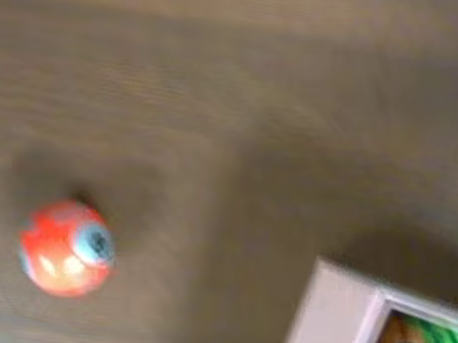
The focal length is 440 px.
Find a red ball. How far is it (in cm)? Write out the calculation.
Location: (68, 248)
Opposite edges: (55, 204), (78, 295)
Span in pixels = sqrt((78 - 55)**2 + (295 - 204)**2) = 94 px
Physical span ~ 6.0 cm
Distance = focal length * physical span / span in pixels = 440 * 6.0 / 94 = 28.1 cm
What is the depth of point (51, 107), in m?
0.32
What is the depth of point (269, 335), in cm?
31.8
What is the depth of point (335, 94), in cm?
30.9
